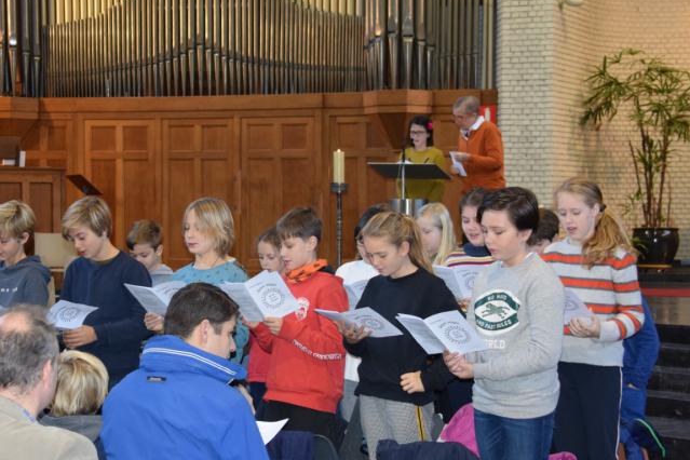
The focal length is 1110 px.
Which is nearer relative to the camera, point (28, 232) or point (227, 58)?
point (28, 232)

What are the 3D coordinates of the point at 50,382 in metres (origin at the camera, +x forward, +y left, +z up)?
(2.81, 0.75, -0.39)

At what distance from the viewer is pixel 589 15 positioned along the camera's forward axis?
12.9 meters

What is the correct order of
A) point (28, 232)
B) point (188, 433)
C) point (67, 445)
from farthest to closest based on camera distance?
point (28, 232)
point (188, 433)
point (67, 445)

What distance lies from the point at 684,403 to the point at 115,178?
7.80 metres

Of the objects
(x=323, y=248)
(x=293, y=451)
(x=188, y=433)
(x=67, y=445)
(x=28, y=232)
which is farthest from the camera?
(x=323, y=248)

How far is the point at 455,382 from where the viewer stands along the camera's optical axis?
5002 millimetres

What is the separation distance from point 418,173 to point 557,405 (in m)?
3.81

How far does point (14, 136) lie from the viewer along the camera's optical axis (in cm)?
1272

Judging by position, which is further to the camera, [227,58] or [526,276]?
[227,58]

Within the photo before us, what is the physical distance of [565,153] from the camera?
39.9 feet

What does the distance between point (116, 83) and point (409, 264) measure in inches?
364

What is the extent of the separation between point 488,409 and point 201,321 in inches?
49.4

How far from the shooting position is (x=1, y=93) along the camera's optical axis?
12.8 m

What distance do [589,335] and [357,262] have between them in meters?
1.77

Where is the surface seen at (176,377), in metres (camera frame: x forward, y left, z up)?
(3.05, 0.47, -0.41)

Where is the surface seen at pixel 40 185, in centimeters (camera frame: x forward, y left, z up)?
(1125, 310, 46)

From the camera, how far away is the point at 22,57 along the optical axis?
12761 millimetres

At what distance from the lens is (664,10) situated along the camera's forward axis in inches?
548

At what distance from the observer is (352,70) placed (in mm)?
12272

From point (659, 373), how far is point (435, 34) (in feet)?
17.7

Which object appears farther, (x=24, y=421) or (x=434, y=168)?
(x=434, y=168)

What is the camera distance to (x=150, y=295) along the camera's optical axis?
4542 millimetres
